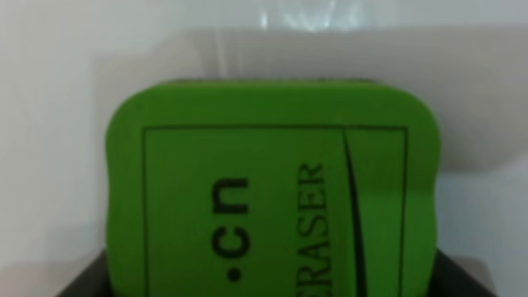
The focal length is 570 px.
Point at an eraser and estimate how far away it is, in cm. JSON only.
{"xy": [270, 225], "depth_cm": 9.6}
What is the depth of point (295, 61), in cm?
12.2
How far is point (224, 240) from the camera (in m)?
0.097
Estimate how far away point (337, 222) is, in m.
0.096
